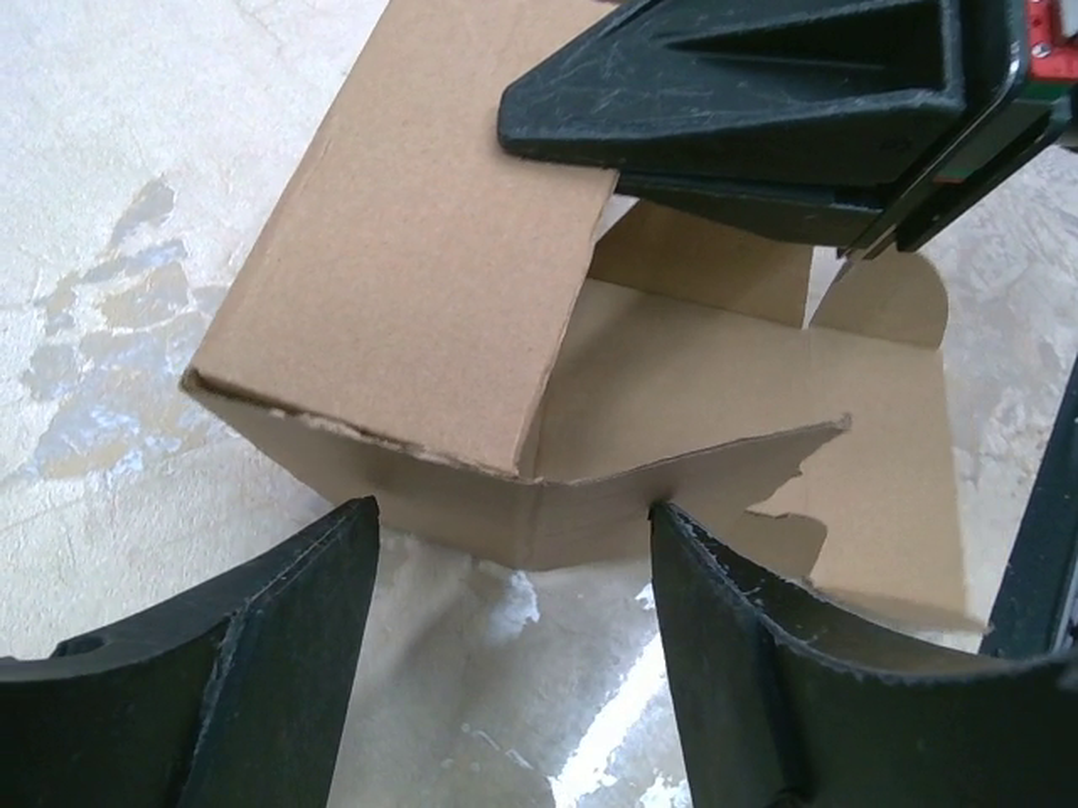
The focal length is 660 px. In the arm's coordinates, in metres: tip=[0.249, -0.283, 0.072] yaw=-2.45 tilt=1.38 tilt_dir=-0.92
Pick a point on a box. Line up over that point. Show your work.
Box: pixel (428, 340)
Spot straight below the gripper: (506, 531)
Offset right in the picture ~ -0.023 m
Offset up in the picture ~ 0.014 m
Picture right, in the arm's axes = (cos(yaw), sin(yaw)) = (cos(-2.45), sin(-2.45)) = (-0.770, -0.638)
Picture up, in the arm's axes = (-sin(yaw), cos(yaw)) = (0.638, -0.770)
Move = offset right * picture right + offset up * picture up = -0.023 * (-0.770, -0.638) + 0.014 * (0.638, -0.770) = (0.027, 0.004) m
Target = tip + move = (0.249, -0.283) + (0.027, 0.004) = (0.276, -0.279) m
Length of the move = sqrt(0.027**2 + 0.004**2) = 0.027 m
Already lined up (within 0.02 m)? 0.027 >= 0.02, so no
